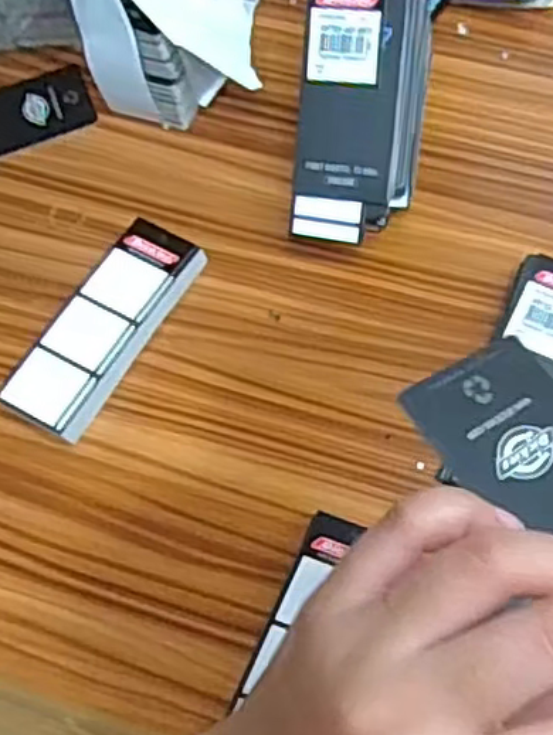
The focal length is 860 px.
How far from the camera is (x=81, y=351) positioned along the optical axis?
450 mm

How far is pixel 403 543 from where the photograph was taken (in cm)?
19.2

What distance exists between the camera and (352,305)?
459 millimetres

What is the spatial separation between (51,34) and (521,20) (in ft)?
0.959

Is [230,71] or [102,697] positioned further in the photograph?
[230,71]

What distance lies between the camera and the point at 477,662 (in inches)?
6.46

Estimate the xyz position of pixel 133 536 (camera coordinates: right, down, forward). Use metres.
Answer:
(-0.067, 0.081, 0.421)

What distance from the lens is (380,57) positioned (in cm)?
43.5

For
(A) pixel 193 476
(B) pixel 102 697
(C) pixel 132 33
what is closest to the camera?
(B) pixel 102 697

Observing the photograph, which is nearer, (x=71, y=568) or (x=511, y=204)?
(x=71, y=568)

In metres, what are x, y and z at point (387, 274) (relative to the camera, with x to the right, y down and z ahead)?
(0.060, -0.049, 0.464)

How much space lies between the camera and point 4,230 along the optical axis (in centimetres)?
51.7

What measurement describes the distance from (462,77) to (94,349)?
0.263 metres

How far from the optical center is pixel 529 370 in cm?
23.8

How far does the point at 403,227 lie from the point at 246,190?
0.092 metres

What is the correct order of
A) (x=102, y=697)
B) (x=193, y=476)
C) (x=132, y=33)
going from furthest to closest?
(x=132, y=33)
(x=193, y=476)
(x=102, y=697)

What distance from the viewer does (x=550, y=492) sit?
219 millimetres

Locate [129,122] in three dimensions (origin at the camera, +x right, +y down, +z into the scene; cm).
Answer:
(-8.2, -14.1, 54.1)

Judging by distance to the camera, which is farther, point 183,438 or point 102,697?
point 183,438

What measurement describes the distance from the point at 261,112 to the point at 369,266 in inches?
5.07

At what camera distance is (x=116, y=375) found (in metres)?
0.452

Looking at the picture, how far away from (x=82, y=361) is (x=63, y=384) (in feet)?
0.048

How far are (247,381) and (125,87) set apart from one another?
0.598 feet
